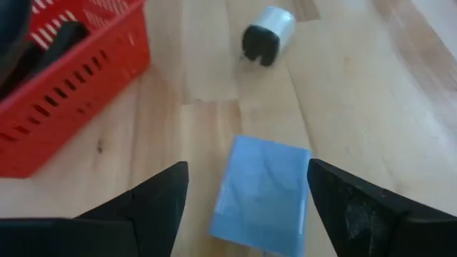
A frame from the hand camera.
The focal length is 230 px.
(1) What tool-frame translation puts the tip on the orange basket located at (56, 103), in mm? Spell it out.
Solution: Left by one hundred fourteen millimetres, up by twenty-four millimetres, forward by thirty-seven millimetres
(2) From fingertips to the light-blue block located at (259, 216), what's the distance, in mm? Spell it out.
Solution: Twenty-two millimetres
